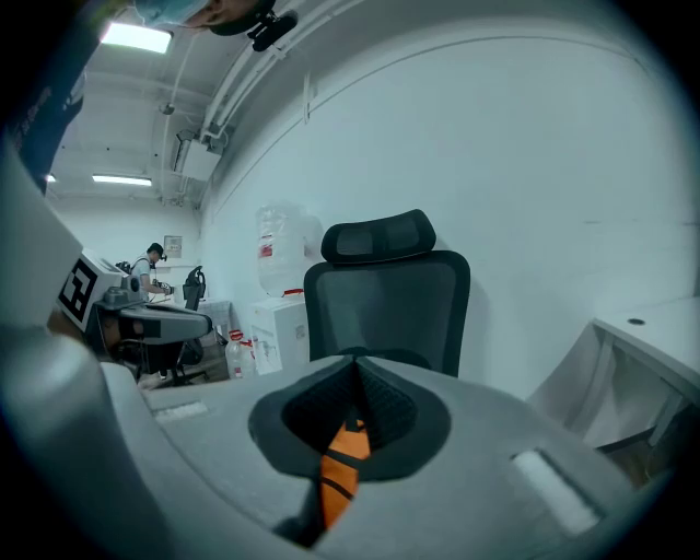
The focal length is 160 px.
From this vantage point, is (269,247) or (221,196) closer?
(269,247)

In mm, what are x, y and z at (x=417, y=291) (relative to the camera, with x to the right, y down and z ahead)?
(187, 49, 464)

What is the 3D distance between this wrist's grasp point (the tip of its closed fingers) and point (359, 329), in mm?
406

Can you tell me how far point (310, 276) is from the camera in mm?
594

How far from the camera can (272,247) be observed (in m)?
0.715

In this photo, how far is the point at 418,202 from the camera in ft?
1.886

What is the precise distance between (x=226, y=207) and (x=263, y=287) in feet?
6.194

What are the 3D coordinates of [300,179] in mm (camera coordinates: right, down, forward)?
(-341, -607, 943)

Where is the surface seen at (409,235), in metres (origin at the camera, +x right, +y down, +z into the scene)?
(0.172, -0.120, 0.484)

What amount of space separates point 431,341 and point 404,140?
2.572 ft

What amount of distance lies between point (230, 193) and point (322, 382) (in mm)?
2594

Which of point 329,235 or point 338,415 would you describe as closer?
point 338,415

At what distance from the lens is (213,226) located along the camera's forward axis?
2.212 meters

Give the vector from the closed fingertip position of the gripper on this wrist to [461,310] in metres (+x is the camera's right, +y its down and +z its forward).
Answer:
(0.306, 0.045, 0.301)

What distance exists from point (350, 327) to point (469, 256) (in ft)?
1.515

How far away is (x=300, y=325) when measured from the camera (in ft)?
2.342

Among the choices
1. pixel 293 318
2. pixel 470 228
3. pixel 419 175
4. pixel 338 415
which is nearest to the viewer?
pixel 338 415

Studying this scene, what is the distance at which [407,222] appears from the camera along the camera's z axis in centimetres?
49.8

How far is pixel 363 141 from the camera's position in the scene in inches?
27.10

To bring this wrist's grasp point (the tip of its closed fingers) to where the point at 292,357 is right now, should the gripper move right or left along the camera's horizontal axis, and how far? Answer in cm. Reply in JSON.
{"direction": "left", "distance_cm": 26.8}

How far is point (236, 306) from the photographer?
160.8 cm

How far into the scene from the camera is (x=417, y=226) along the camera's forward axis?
46.6 cm

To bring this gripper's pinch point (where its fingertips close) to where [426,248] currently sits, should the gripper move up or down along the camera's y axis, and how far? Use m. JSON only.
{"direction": "up", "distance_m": 0.128}

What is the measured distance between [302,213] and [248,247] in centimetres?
88.6

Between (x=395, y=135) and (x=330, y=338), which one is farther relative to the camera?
(x=395, y=135)

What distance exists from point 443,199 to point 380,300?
427 mm

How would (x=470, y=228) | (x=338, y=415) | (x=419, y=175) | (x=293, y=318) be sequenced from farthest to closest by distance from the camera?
1. (x=293, y=318)
2. (x=419, y=175)
3. (x=470, y=228)
4. (x=338, y=415)
